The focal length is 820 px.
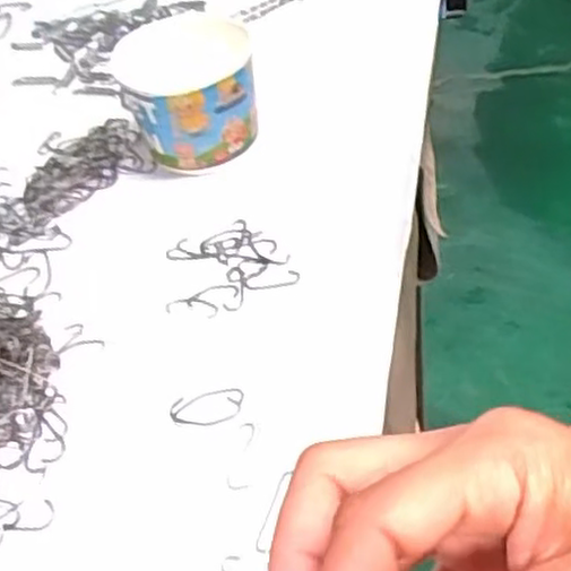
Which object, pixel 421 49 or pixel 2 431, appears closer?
pixel 2 431

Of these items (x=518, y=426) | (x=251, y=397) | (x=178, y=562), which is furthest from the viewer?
(x=251, y=397)

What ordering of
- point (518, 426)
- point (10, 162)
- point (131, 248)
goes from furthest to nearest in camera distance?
point (10, 162)
point (131, 248)
point (518, 426)

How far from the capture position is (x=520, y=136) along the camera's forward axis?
5.804 feet

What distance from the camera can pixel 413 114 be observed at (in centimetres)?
61.6

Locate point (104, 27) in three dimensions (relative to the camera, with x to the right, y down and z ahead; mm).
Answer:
(-159, -226, 735)

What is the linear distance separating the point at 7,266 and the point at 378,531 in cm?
41.6

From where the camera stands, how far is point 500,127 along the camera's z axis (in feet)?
5.935

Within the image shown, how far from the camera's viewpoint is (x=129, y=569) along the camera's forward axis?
14.85 inches

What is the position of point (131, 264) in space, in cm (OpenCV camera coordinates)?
(-9.7, -1.3, 52.5)

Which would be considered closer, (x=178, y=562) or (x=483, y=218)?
(x=178, y=562)

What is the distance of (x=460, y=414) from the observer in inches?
52.13

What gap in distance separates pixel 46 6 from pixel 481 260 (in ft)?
3.181

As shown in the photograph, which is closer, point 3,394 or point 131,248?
point 3,394

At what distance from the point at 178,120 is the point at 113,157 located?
0.272 feet

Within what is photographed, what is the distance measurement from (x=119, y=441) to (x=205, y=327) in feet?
0.275

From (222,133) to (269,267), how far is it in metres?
0.108

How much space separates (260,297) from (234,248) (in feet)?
0.155

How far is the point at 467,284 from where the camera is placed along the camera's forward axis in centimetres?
147.8

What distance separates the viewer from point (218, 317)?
480 mm

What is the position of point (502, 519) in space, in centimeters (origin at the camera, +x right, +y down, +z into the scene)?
(4.9, 5.3, 18.2)

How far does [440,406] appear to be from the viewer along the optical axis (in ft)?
4.347

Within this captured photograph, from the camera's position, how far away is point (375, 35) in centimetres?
70.3
